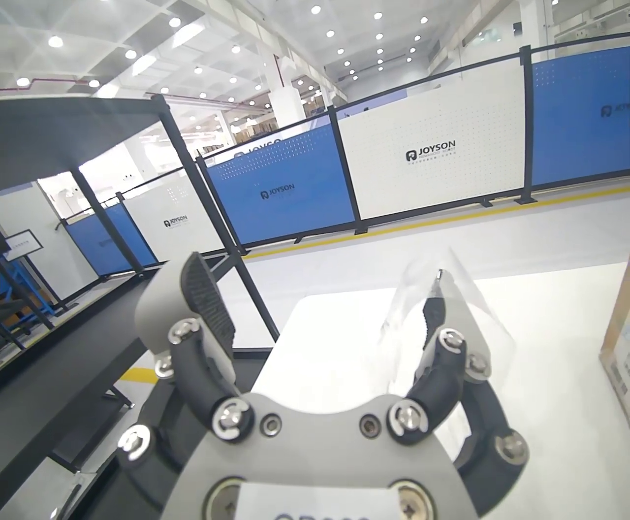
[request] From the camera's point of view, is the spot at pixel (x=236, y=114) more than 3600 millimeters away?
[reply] yes
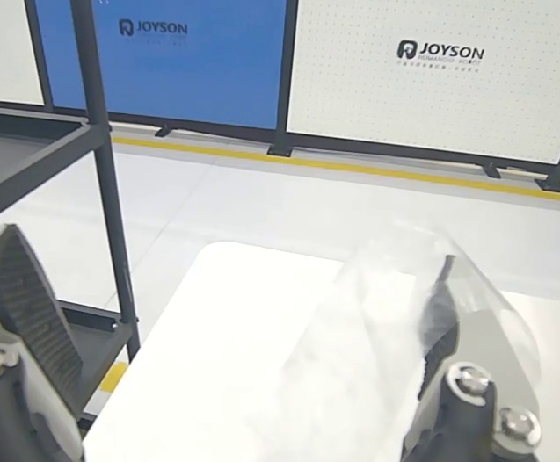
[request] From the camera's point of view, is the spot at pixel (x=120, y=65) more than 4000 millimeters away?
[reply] no
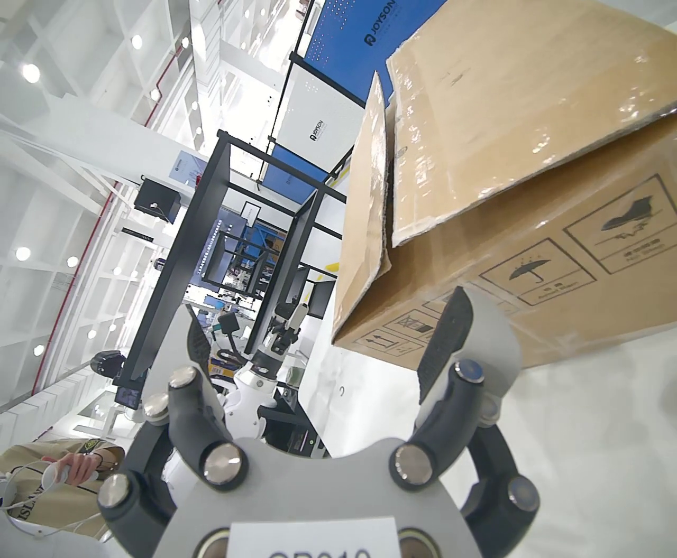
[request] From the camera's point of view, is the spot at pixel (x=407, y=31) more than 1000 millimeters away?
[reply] yes
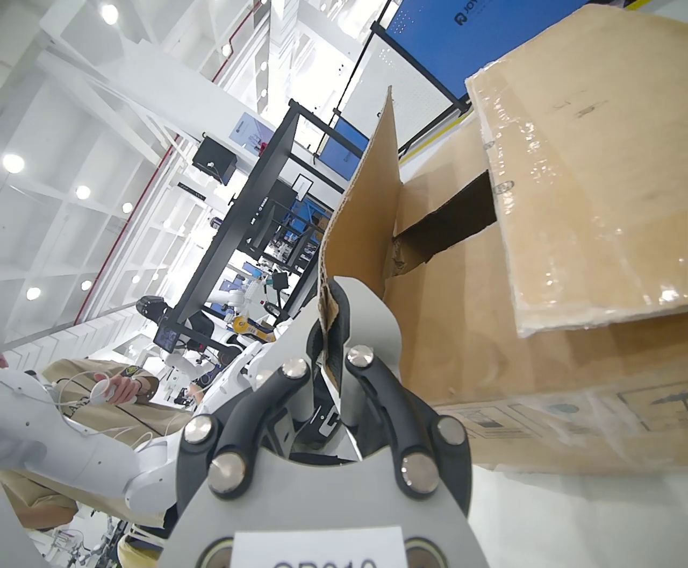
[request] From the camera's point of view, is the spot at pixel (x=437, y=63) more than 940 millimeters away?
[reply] yes
